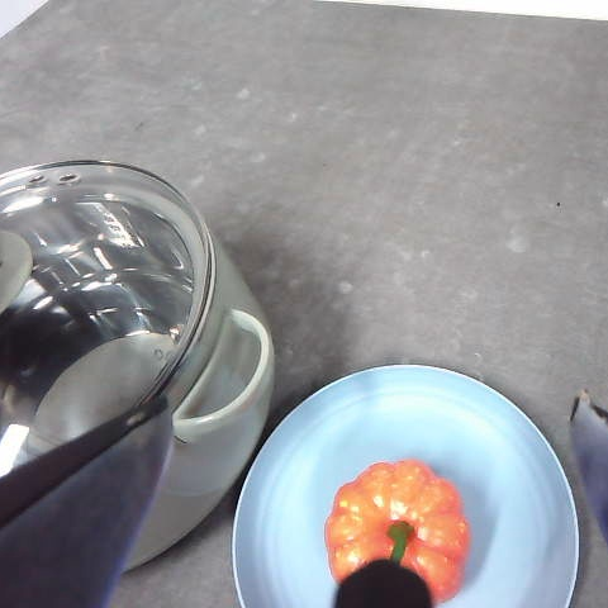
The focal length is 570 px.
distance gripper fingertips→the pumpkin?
roughly 19.1 cm
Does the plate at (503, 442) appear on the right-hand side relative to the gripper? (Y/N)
Y
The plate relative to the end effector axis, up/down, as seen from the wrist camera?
Should be 14.5 cm down.
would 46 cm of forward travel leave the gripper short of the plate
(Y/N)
N
